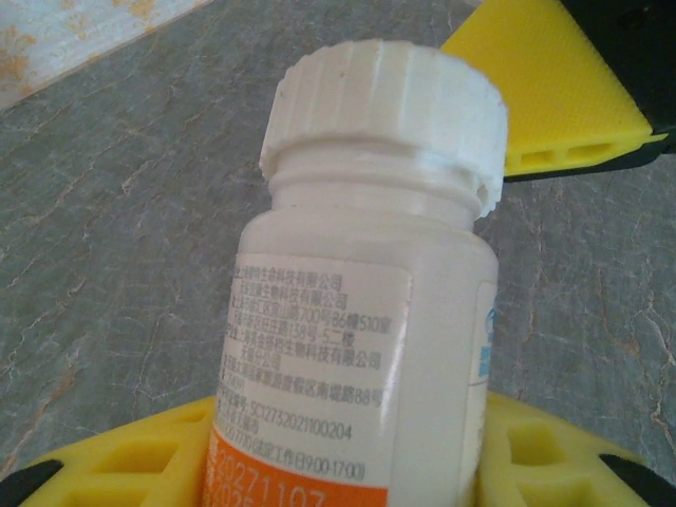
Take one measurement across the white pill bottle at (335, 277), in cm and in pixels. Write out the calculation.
Real span: about 3.9 cm
Opposite edges: (236, 264), (493, 299)
Span in pixels = sqrt((493 - 236)^2 + (299 - 264)^2) = 259 px
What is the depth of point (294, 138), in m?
0.063
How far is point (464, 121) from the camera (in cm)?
6.1
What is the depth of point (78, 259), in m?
0.296
